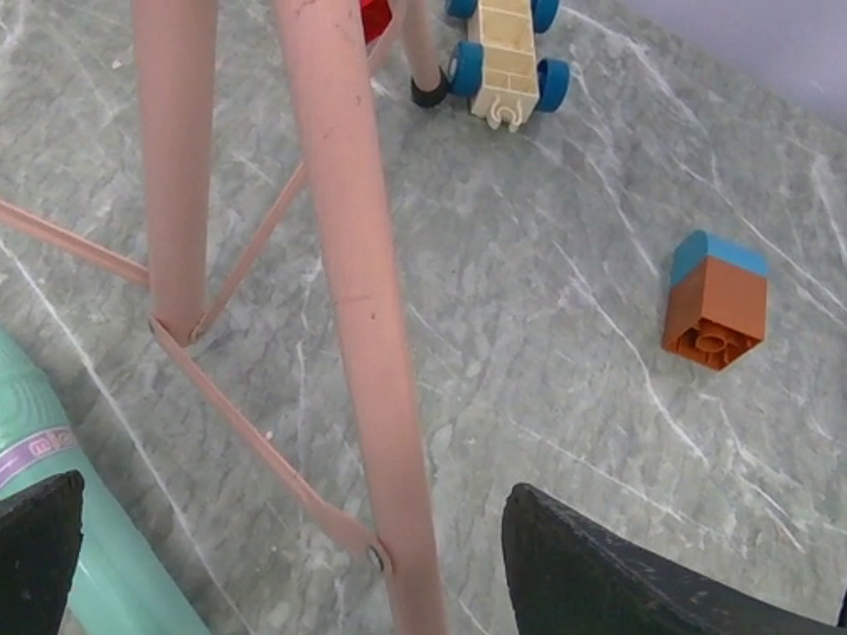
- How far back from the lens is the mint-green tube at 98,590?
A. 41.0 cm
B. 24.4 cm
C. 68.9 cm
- B
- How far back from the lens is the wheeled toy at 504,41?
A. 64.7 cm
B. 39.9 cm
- B
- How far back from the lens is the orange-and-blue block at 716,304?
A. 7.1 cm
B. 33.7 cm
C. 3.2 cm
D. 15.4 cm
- B
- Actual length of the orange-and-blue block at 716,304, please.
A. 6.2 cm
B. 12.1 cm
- A
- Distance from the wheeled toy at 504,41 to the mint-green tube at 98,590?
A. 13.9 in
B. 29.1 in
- A
